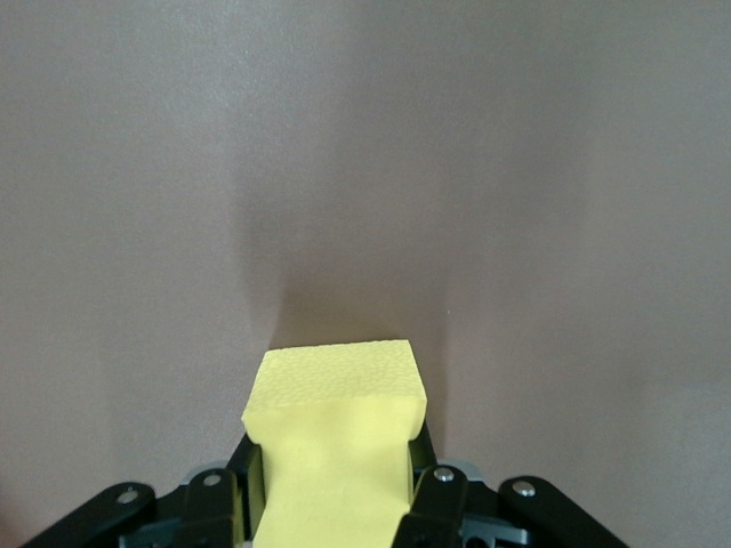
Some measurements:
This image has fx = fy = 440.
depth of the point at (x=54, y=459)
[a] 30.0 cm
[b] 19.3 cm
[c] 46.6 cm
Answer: [b] 19.3 cm
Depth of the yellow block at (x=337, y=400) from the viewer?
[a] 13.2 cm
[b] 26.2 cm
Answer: [a] 13.2 cm
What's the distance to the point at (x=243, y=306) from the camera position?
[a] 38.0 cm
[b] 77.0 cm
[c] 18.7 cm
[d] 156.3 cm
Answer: [c] 18.7 cm
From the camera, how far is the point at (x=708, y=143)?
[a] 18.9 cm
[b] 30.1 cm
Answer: [a] 18.9 cm
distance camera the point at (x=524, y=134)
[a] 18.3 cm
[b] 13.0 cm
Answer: [a] 18.3 cm
